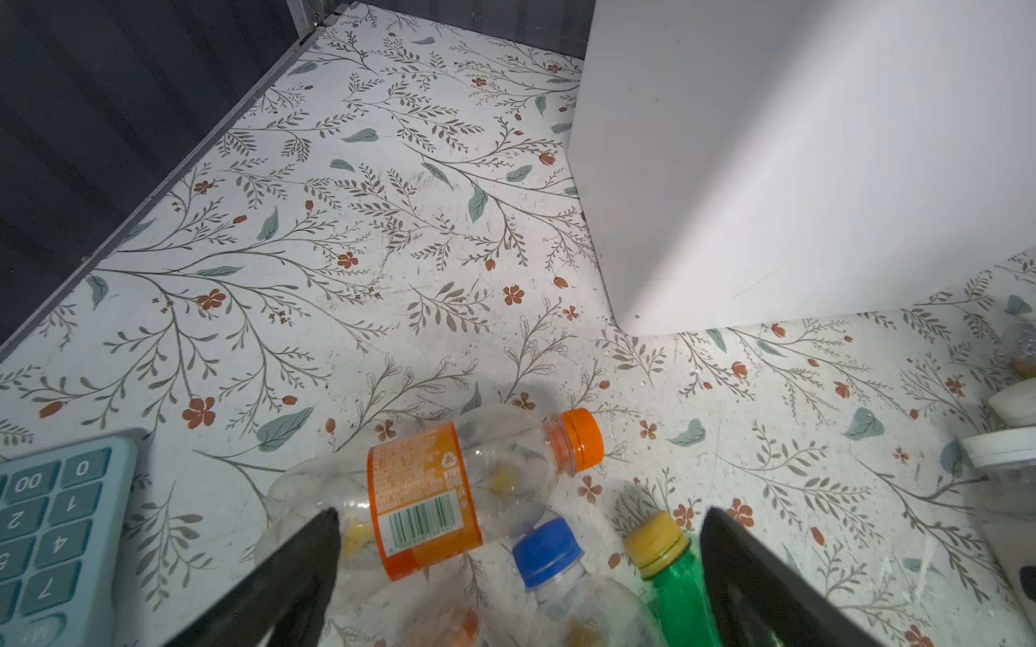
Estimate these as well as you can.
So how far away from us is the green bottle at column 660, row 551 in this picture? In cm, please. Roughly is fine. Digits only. 18
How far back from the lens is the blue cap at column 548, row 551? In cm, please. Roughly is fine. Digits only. 17
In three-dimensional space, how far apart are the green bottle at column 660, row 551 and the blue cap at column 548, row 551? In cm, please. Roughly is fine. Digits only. 6
